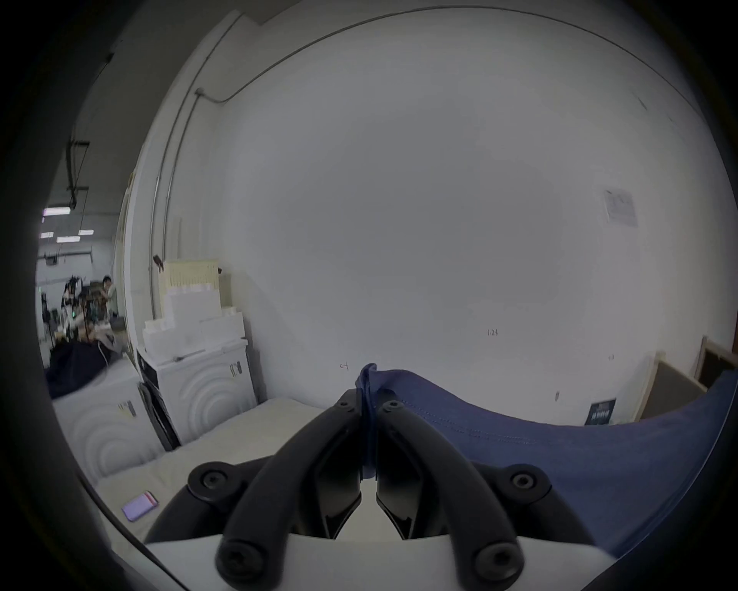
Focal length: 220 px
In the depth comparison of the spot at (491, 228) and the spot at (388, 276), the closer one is the spot at (491, 228).
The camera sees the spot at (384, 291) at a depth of 35.2 inches.
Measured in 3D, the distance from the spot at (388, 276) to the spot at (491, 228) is 17.7 inches.
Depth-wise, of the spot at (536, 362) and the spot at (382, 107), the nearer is the spot at (536, 362).
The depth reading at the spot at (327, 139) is 36.4 inches.
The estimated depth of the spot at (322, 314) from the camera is 40.3 inches.
